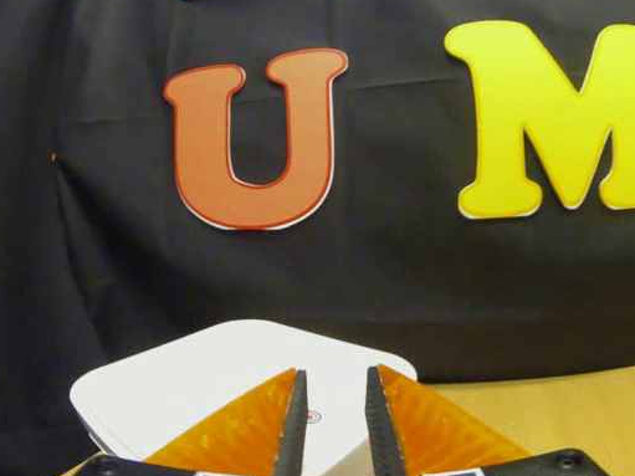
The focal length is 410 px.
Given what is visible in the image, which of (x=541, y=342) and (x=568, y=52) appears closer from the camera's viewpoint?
(x=568, y=52)

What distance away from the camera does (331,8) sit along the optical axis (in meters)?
0.49

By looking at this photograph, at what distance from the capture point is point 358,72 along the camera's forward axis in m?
0.49

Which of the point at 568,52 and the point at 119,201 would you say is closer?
the point at 568,52

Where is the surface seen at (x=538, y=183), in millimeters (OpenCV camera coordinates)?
(278, -74, 441)

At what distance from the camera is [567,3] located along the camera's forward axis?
0.38 meters

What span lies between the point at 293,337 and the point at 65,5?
0.89 meters

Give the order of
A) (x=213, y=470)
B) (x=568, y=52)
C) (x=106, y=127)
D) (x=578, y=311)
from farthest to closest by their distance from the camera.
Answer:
(x=106, y=127) → (x=578, y=311) → (x=568, y=52) → (x=213, y=470)

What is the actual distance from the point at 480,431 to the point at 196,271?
56.3 centimetres

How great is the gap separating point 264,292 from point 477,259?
307 mm

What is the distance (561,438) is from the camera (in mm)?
397

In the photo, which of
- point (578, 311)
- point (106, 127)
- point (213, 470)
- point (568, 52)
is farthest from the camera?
point (106, 127)

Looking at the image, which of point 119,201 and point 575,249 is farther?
point 119,201

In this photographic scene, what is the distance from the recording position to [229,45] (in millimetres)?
537

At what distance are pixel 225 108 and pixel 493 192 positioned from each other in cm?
40.0

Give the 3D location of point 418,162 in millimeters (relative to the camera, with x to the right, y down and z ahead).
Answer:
(128, -108, 484)

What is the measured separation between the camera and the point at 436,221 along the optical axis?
0.49 meters

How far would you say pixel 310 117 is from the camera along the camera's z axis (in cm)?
51.5

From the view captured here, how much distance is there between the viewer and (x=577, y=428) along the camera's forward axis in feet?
1.33

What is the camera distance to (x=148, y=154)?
59.9 cm

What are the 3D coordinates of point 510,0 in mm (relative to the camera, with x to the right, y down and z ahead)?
(264, -369, 409)

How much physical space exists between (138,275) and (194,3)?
1.809 feet

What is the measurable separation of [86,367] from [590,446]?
88.8 cm
